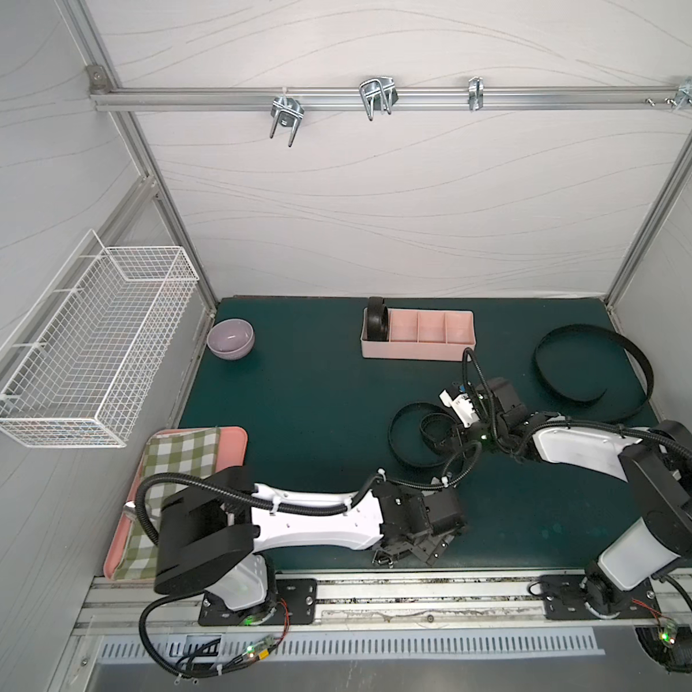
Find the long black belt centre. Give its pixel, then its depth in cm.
(377, 319), 102.9 cm
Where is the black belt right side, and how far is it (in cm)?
(644, 363), 107.8 cm
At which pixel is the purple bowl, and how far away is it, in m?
(230, 339), 1.099 m
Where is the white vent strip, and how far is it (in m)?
(130, 650), 0.704 m
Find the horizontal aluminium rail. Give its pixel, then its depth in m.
(100, 97), 0.778 m
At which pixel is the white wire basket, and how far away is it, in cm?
(85, 361), 70.1 cm
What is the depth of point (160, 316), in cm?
69.6
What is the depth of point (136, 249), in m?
0.773
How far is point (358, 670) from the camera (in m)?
0.689
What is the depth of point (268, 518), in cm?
45.3
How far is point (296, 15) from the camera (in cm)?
74.1
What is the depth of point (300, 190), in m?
1.004
